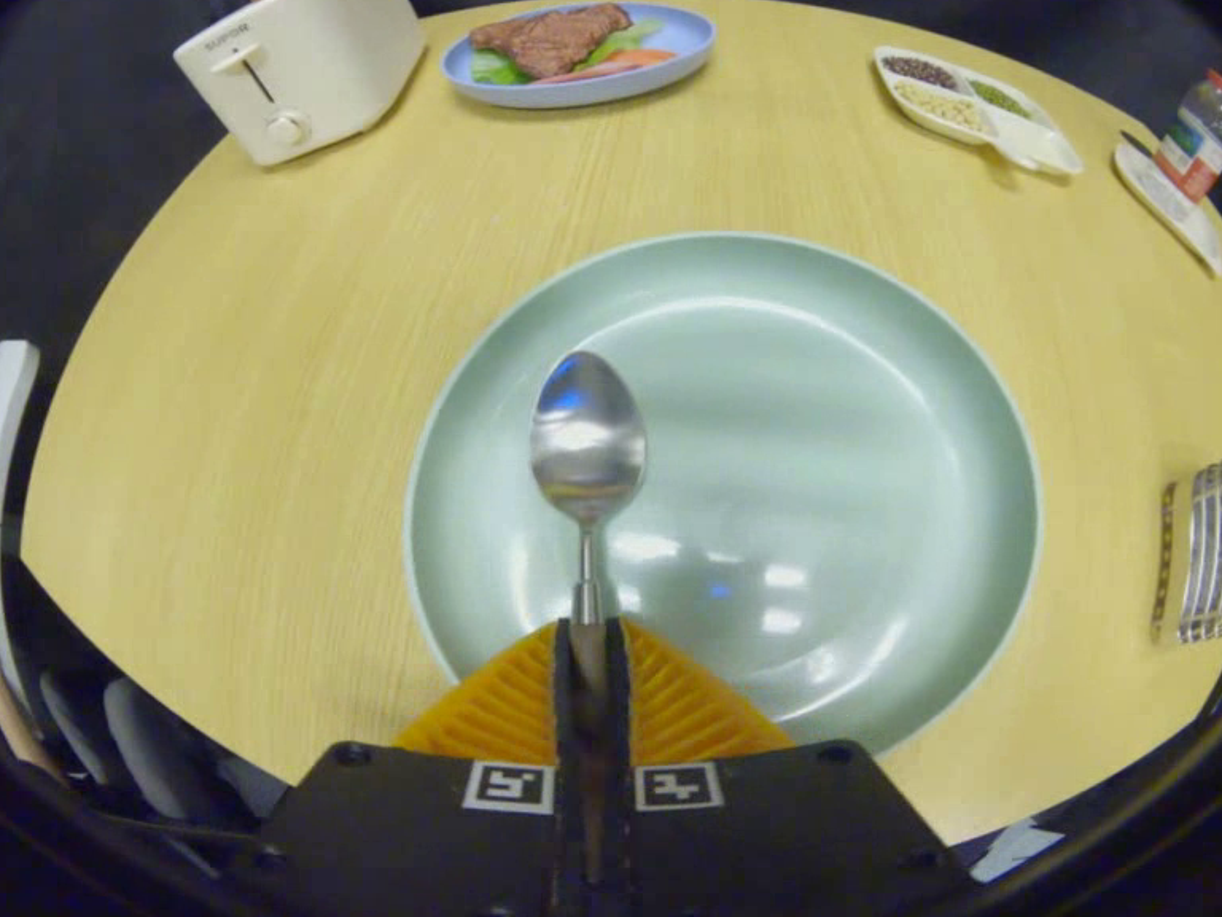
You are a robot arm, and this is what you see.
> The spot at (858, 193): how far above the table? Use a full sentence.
Relative to the table, the height of the spot at (858, 193) is 0.000 m.
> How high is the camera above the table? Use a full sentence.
The lens's height over the table is 0.167 m.
